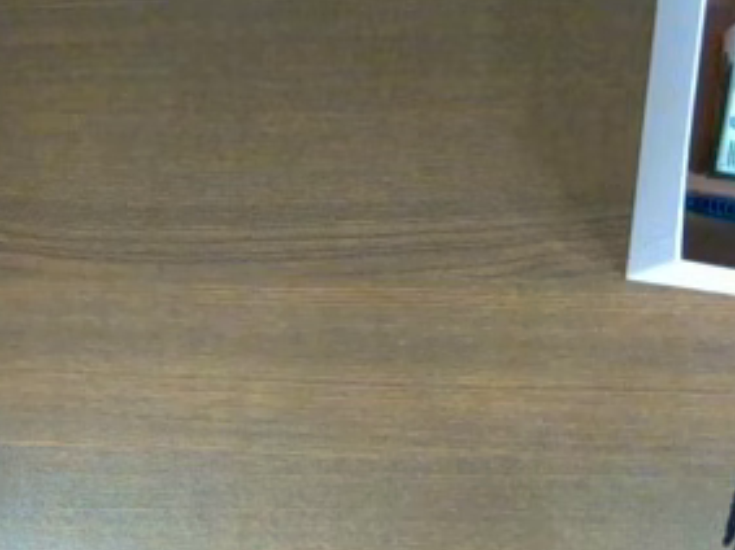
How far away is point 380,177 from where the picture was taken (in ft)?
1.620

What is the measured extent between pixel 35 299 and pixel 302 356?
6.52 inches

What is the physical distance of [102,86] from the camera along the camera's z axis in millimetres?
511

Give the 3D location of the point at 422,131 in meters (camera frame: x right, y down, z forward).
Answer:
(0.032, -0.085, 0.495)

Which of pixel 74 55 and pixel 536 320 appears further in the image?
pixel 74 55

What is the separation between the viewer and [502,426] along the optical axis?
475 millimetres

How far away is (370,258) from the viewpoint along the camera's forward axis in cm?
48.9

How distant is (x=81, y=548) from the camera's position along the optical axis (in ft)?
1.588

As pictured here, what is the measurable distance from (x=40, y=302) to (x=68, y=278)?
0.022 meters

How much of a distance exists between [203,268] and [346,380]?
0.106 meters

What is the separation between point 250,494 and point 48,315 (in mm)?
160

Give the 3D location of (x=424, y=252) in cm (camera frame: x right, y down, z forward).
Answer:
(3.2, -1.3, 48.8)

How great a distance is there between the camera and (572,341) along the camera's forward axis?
477 mm

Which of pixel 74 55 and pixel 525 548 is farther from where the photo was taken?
pixel 74 55

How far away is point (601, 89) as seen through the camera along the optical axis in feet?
1.607

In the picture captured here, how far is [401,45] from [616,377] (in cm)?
22.9

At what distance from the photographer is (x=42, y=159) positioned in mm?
509

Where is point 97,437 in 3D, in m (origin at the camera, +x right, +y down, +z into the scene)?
(-0.157, 0.094, 0.490)

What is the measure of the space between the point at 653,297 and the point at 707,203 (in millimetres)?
61

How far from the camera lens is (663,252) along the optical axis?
409 millimetres
